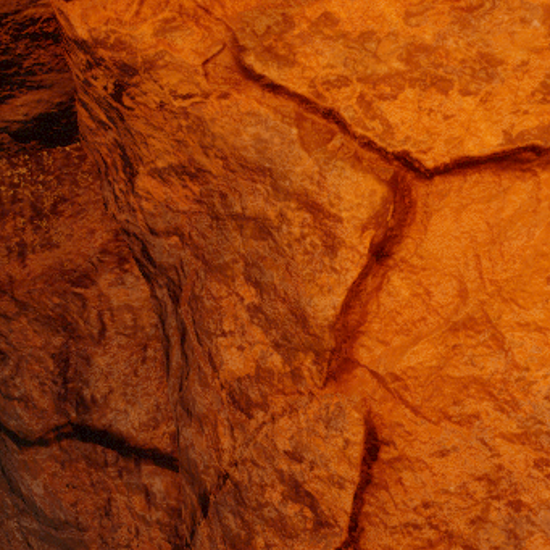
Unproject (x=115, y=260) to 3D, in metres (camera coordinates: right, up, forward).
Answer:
(-0.61, 0.06, 2.14)

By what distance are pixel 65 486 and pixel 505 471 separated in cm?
171

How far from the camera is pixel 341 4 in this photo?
144 cm

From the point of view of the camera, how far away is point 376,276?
1.32 meters

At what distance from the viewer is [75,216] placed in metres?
2.14

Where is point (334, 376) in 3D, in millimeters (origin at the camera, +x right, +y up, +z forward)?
(169, -273, 1406)

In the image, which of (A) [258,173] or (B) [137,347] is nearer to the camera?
(A) [258,173]

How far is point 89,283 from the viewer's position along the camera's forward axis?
7.18 ft

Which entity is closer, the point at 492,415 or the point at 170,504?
the point at 492,415

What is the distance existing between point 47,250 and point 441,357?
63.4 inches

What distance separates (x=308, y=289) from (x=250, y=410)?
1.46 ft

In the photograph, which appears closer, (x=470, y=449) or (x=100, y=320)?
(x=470, y=449)

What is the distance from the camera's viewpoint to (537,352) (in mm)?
1179

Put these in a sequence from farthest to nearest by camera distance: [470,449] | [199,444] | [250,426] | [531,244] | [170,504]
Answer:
[170,504] > [199,444] > [250,426] > [470,449] > [531,244]

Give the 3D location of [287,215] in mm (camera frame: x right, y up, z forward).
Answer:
(44, 172, 1464)

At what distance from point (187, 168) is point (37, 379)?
3.90ft

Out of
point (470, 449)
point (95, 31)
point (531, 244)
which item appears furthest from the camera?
point (95, 31)

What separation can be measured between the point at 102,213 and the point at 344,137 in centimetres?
115

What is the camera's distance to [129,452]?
2.06m

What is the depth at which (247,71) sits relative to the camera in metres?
1.42

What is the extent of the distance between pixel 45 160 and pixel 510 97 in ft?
5.65

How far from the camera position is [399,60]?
1339 mm

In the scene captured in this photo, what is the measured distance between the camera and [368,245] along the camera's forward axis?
1.33 metres
